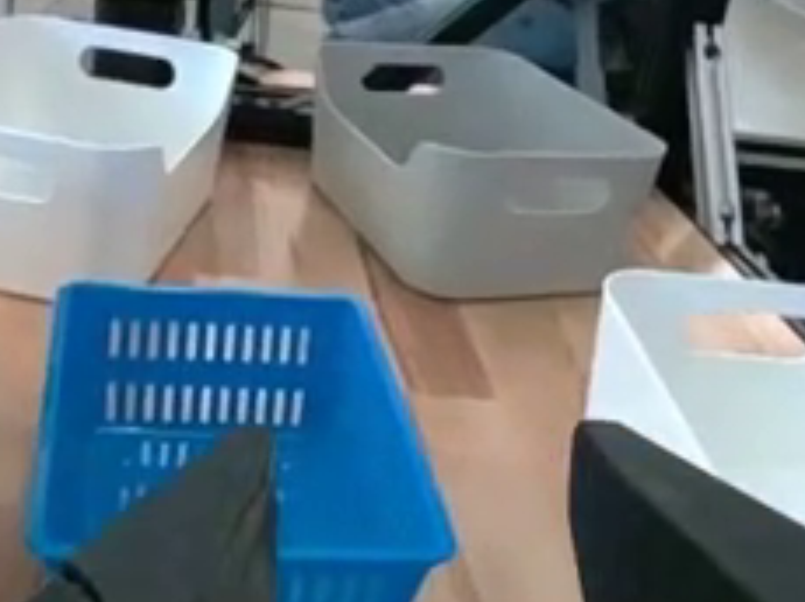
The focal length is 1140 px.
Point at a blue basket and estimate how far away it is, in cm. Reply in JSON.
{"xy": [180, 362], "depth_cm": 42.6}
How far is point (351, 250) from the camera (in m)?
0.625
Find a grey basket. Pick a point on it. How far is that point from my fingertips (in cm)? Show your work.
Where the fingertips would meet: pixel (439, 481), depth ≈ 11.0 cm
Grey basket: pixel (484, 173), depth ≈ 54.8 cm
Ahead = object depth − fingertip depth = 54.8 − 11.0 = 43.8 cm
Right of the fingertips ≈ 6.3 cm
Down from the fingertips ≈ -7.2 cm
Distance = √(ahead² + right² + down²) = √(43.8² + 6.3² + (-7.2)²) = 44.8 cm
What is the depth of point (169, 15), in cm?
72.8
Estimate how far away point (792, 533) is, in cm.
8.1
